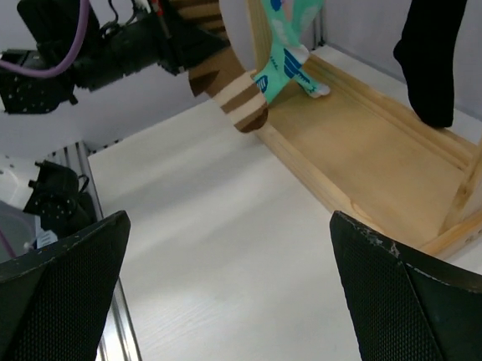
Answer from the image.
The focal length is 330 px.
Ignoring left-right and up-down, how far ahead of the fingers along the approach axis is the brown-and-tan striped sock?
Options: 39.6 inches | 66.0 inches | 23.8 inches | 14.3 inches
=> 14.3 inches
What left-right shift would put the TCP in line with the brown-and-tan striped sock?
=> left: 0.8 inches
